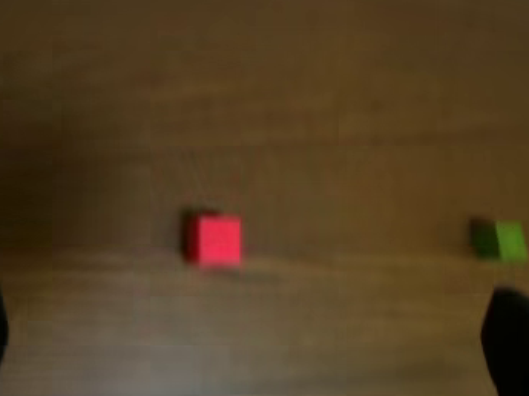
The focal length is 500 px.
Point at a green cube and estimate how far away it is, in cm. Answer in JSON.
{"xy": [496, 235], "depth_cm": 37.0}
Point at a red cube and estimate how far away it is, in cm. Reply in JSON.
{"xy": [212, 229], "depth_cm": 29.1}
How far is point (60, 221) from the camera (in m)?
0.288
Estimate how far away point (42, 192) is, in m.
0.290
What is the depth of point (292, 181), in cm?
35.0
